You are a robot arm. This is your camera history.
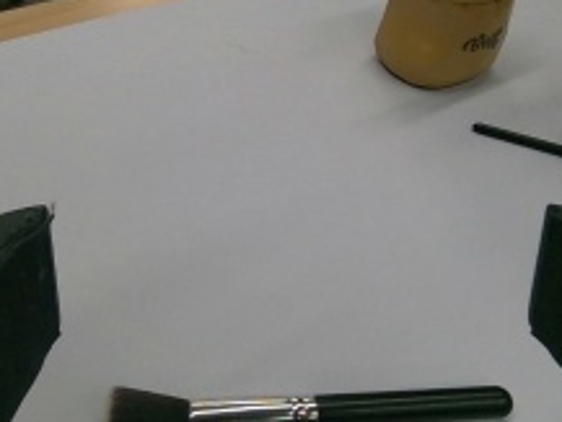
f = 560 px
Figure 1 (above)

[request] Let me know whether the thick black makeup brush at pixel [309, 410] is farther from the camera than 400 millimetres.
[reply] no
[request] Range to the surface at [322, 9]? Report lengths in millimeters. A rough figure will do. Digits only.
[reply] 459
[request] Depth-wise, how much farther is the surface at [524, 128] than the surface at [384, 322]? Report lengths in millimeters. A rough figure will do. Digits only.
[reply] 109
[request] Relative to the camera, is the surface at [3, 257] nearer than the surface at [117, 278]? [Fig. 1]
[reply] yes
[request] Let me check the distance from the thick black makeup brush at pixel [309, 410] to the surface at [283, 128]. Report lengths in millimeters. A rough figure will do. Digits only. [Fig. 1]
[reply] 182
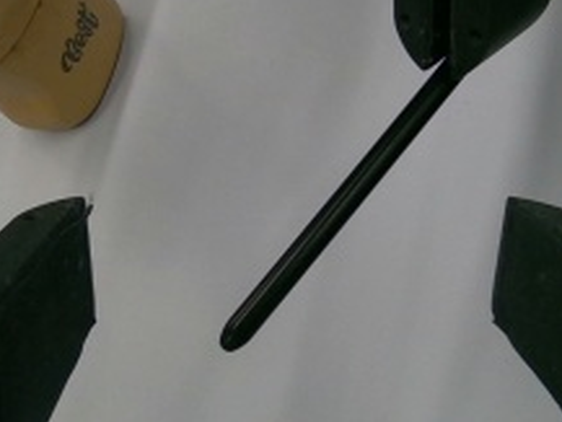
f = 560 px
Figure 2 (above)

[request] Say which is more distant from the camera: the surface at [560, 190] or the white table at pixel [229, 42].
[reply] white table at pixel [229, 42]
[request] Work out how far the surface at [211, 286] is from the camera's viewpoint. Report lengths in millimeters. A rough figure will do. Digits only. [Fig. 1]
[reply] 252
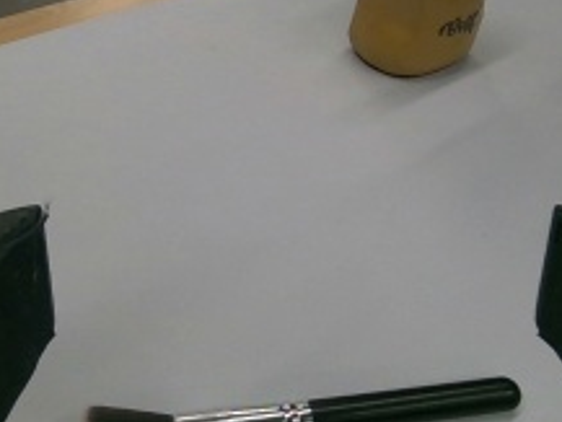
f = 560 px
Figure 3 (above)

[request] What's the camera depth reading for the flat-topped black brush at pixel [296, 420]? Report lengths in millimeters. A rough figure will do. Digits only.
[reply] 188
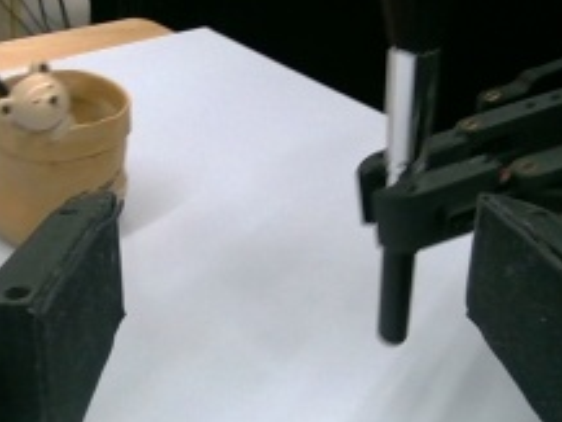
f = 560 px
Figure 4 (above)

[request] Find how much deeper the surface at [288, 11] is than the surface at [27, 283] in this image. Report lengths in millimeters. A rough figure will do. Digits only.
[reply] 1150
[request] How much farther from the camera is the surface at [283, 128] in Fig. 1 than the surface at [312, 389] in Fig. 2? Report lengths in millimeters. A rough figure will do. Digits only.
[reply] 130
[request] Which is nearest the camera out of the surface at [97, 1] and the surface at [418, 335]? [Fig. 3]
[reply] surface at [418, 335]
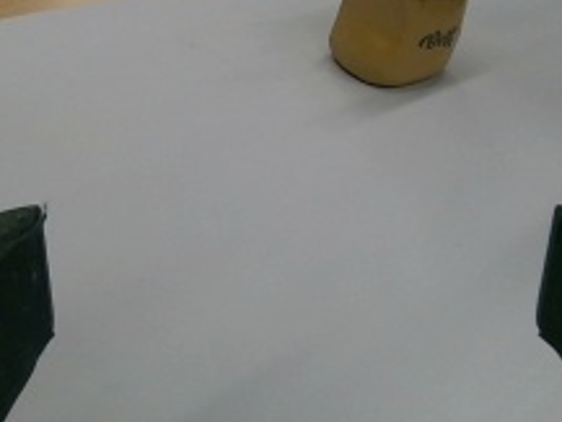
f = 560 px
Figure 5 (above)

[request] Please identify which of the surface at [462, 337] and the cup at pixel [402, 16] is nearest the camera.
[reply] surface at [462, 337]
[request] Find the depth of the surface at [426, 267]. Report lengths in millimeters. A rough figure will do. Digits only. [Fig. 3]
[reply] 251
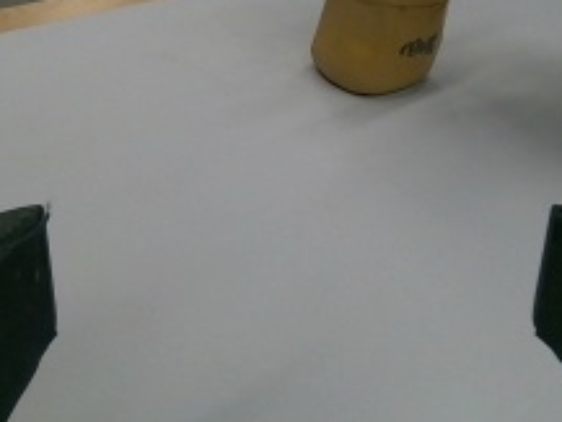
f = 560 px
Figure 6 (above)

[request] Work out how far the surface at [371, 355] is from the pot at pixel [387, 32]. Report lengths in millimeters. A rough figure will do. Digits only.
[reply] 205
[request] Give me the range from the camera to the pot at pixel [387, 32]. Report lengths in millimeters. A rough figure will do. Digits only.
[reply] 340
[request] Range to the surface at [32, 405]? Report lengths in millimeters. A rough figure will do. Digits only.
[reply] 184
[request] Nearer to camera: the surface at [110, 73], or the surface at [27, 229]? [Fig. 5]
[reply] surface at [27, 229]
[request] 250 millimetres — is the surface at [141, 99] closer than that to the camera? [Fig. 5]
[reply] no
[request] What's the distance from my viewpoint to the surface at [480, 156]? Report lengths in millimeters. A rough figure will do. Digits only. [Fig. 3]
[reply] 311
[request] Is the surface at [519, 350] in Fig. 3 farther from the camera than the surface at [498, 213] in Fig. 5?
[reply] no
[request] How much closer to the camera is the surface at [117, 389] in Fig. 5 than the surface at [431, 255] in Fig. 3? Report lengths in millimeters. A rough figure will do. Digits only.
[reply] 68
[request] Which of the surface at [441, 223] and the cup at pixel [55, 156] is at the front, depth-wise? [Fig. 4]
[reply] surface at [441, 223]
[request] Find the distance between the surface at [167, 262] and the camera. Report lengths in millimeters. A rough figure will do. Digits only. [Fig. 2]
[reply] 247
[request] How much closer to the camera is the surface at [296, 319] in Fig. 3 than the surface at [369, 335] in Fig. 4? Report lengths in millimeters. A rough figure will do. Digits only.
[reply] 89
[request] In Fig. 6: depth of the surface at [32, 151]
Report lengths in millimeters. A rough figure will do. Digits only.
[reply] 288
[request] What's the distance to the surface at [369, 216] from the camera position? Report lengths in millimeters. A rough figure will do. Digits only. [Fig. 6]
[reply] 279
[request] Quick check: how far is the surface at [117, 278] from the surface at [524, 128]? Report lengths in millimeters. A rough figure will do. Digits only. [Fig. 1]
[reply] 259
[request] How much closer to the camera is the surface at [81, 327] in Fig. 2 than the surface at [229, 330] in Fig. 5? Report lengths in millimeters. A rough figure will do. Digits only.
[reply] 123
